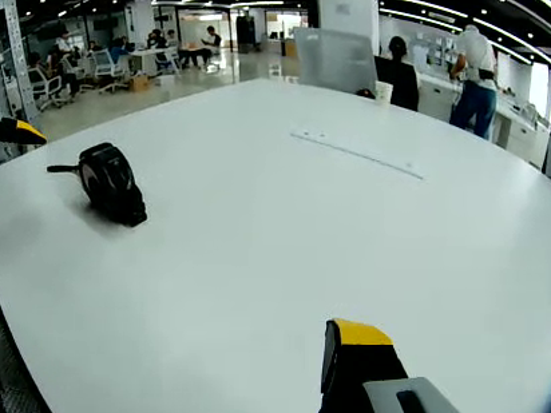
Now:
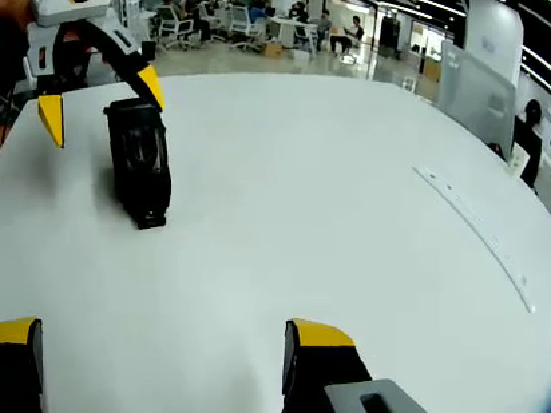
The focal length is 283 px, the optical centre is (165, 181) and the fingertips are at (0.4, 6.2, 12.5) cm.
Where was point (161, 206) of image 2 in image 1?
[141, 207]
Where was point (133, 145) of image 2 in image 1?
[112, 172]
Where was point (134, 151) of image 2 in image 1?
[114, 176]
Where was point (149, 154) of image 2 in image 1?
[126, 175]
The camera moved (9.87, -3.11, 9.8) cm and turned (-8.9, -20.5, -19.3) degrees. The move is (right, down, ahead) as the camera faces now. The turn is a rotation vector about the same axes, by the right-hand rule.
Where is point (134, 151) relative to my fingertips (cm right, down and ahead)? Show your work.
In image 1: (114, 176)
Lens distortion: small
Corrected for the turn = (114, 176) rotated by (8.9, 20.5, 19.3) degrees = (227, 132)
Shift in x = 227 - 134 = 93 px
Pixels from centre = 227 - 165 = 62 px
Depth = (focal length * move right - pixels from centre * move ahead) / shift = (283 * 9.87 - 62 * 9.8) / 93 = (2793.21 - 607.6) / 93 = 2185.61 / 93 = 23.5 cm
Right of the camera = (x - centre x) * depth / focal length = (134 - 165) * 23.5 / 283 = -2.6 cm
Down from the camera = (y - centre y) * depth / focal length = (151 - 181) * 23.5 / 283 = -2.5 cm
From the fingertips = (right, down, depth) - fingertips = (-2.6, -2.5, 23.5) - (0.4, 6.2, 12.5) = (-3.0, -8.7, 11.0) cm
Would closing now pinch that exact spot? no
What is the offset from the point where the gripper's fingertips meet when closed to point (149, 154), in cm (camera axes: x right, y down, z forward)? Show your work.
In image 1: (126, 175)
Lens distortion: small
Corrected for the turn = (126, 175) rotated by (8.9, 20.5, 19.3) degrees = (239, 135)
Shift in x = 239 - 149 = 90 px
Pixels from centre = 239 - 165 = 74 px
Depth = (focal length * move right - pixels from centre * move ahead) / shift = (283 * 9.87 - 74 * 9.8) / 90 = (2793.21 - 725.2) / 90 = 2068.01 / 90 = 23.0 cm
Right of the camera = (x - centre x) * depth / focal length = (149 - 165) * 23.0 / 283 = -1.3 cm
Down from the camera = (y - centre y) * depth / focal length = (154 - 181) * 23.0 / 283 = -2.2 cm
From the fingertips = (right, down, depth) - fingertips = (-1.3, -2.2, 23.0) - (0.4, 6.2, 12.5) = (-1.7, -8.4, 10.5) cm
Would closing now pinch that exact spot? no
